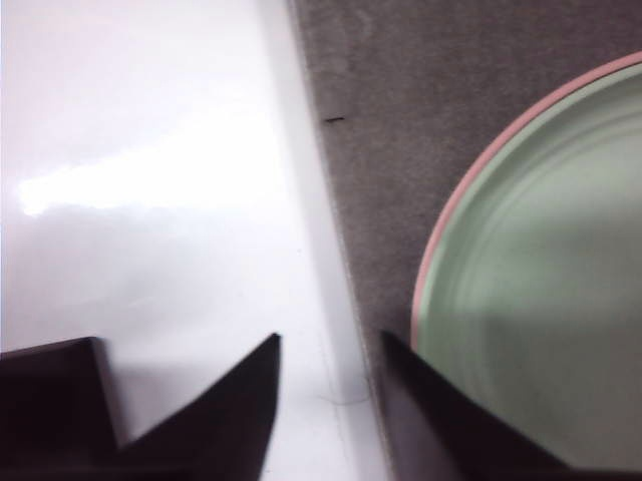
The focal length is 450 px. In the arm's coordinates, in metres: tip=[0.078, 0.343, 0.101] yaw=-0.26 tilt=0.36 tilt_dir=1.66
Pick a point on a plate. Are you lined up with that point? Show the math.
Plate: at (527, 310)
Spot straight below the gripper: (352, 300)
Offset right in the image ~ 0.071 m
Offset up in the image ~ 0.000 m
Image right, in the arm's axes = (cos(yaw), sin(yaw)) = (cos(-0.26), sin(-0.26)) = (0.966, -0.257)
Image up, in the arm's axes = (-sin(yaw), cos(yaw)) = (0.257, 0.966)
Move = offset right * image right + offset up * image up = 0.071 * (0.966, -0.257) + 0.000 * (0.257, 0.966) = (0.069, -0.018) m
Target = tip + move = (0.078, 0.343) + (0.069, -0.018) = (0.147, 0.325) m
Distance to move = sqrt(0.069**2 + (-0.018)**2) = 0.071 m
Lined up (within 0.02 m)? 0.071 >= 0.02, so no
